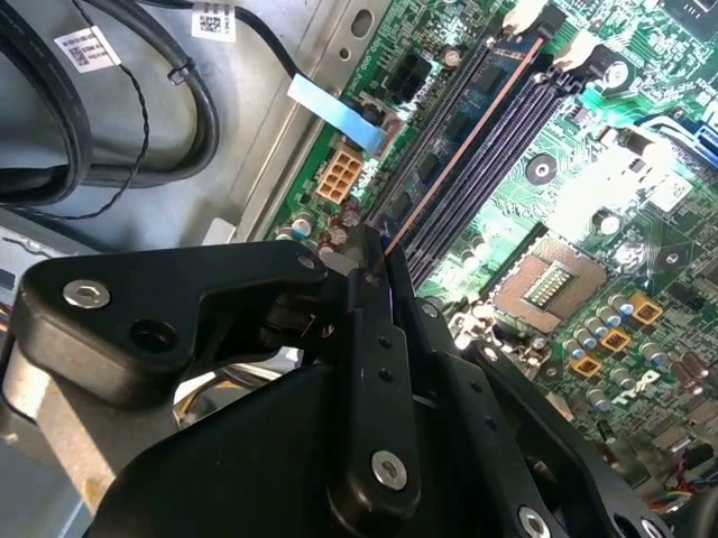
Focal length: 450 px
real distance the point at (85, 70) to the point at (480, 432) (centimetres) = 18
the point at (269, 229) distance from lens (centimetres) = 18
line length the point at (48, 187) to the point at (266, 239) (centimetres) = 8
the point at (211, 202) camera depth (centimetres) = 19
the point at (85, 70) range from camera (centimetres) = 17
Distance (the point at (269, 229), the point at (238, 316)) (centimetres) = 9
